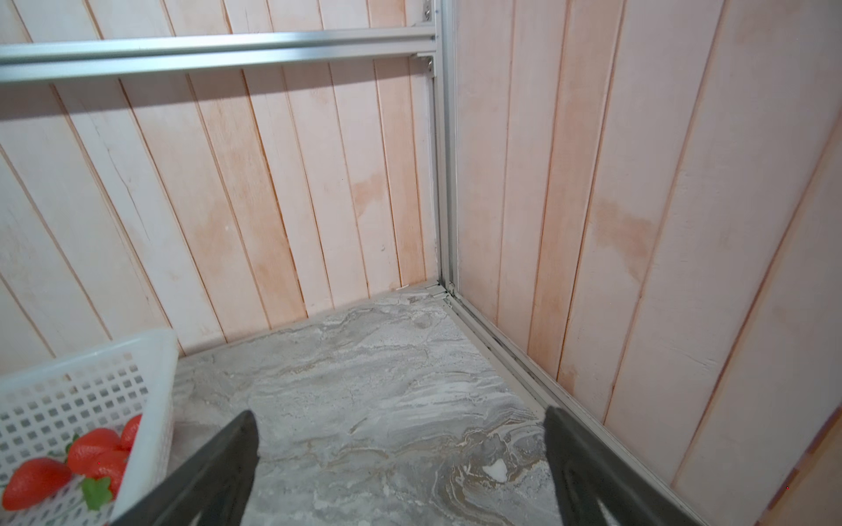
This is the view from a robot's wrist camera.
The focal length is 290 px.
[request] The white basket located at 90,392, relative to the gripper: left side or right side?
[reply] left
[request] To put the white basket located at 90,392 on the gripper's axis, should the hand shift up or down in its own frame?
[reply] down
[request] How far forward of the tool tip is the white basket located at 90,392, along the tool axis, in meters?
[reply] 0.162
